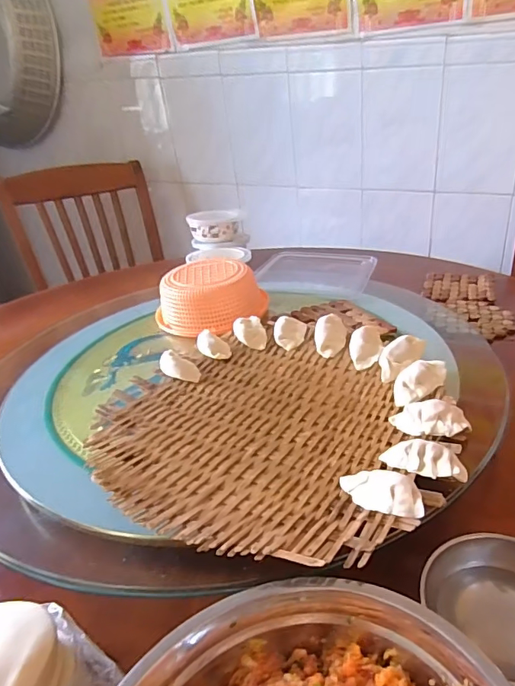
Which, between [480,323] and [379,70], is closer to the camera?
[480,323]

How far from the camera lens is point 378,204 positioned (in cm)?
137.4

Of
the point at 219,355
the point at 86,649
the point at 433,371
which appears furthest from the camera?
the point at 219,355

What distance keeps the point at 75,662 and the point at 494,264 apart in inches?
51.51

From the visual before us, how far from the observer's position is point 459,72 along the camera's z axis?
1151 mm

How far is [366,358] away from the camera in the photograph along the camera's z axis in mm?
570

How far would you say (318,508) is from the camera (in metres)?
0.368

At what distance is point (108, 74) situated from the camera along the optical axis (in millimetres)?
1657

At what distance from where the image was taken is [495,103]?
1.144 metres

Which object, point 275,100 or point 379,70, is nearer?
point 379,70

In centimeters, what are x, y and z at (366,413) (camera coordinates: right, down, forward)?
(12.1, 7.9, 49.8)

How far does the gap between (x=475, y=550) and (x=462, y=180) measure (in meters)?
1.170

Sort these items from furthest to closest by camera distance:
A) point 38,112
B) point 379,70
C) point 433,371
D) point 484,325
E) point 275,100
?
1. point 38,112
2. point 275,100
3. point 379,70
4. point 484,325
5. point 433,371

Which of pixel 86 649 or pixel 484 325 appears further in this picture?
pixel 484 325

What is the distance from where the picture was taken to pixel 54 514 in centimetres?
43.9

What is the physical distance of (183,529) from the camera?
1.149ft

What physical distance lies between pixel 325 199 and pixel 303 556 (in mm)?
1285

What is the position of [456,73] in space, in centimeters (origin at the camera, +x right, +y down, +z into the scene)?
(48.9, -64.5, 115.3)

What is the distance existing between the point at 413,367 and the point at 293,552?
27.2 cm

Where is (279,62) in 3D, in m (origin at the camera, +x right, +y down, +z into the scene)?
(0.076, -0.742, 1.357)

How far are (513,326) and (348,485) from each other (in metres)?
0.518

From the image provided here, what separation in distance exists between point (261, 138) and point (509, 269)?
2.658ft

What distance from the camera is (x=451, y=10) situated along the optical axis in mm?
1106
